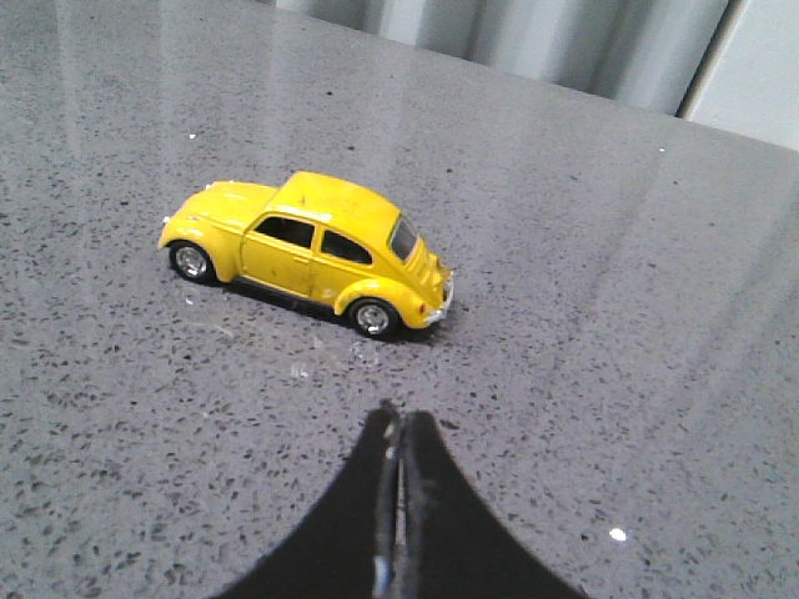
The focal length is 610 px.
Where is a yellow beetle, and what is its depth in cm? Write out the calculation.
Position in the image: (322, 240)
Edges: (184, 204), (452, 288)
Size in pixels = sqrt((452 - 184)^2 + (288 - 204)^2) = 281 px
Actual size: about 10.3 cm
Distance = focal length * actual size / size in pixels = 610 * 10.3 / 281 = 22.4 cm
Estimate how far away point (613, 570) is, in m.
0.163
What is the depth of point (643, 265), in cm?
31.5
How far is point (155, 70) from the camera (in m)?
0.388
